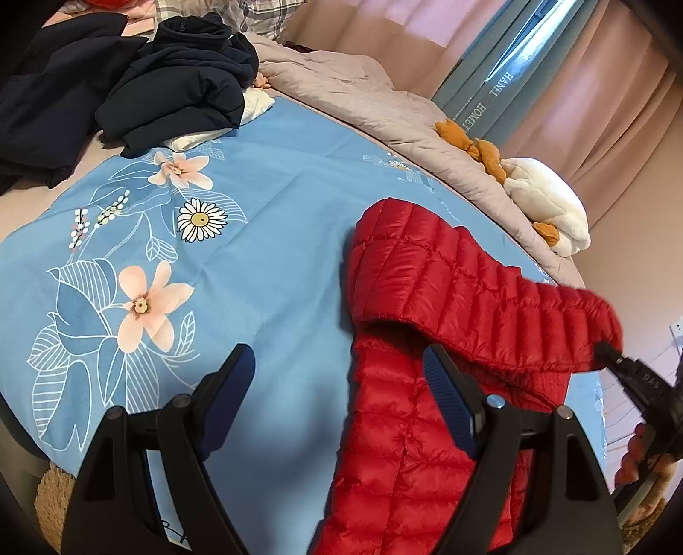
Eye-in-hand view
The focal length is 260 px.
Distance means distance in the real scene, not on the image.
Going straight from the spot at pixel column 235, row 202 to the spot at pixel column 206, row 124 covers 16.4 cm.
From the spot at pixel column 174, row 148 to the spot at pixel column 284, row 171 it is 17.8 cm.
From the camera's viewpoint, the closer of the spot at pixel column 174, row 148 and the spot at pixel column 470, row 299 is the spot at pixel column 470, row 299.
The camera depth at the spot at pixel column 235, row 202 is 28.6 cm.
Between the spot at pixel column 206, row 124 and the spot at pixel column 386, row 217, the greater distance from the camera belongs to the spot at pixel column 206, row 124.
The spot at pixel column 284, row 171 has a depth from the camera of 36.0 cm.
